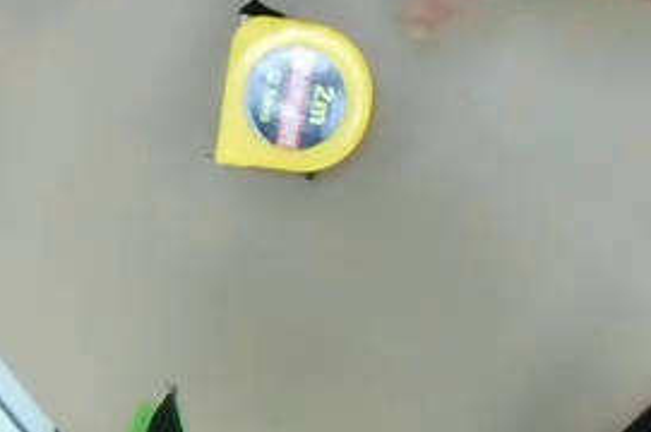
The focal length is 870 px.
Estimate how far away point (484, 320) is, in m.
0.361
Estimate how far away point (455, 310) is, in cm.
36.0
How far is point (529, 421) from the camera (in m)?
0.366
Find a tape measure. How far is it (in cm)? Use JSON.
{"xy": [301, 82], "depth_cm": 32.8}
